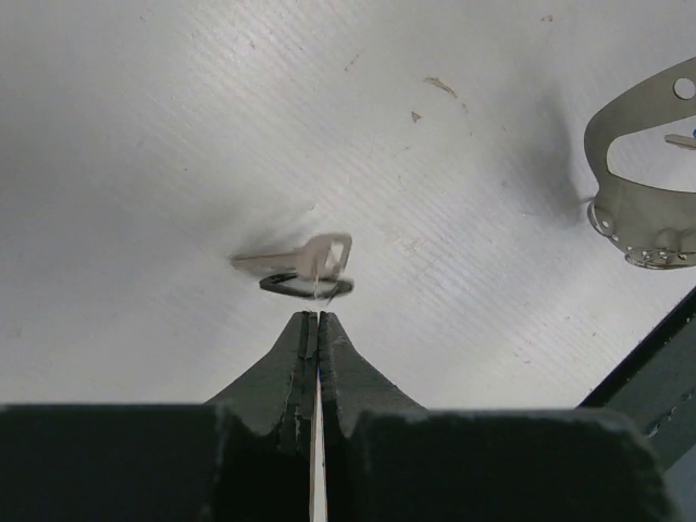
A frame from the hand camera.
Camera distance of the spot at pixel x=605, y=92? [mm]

~234 mm

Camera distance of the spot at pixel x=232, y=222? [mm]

~195 mm

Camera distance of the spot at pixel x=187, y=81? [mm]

~170 mm

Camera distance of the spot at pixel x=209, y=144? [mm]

~181 mm

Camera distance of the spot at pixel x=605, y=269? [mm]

~282 mm

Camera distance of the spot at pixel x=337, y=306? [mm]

~230 mm

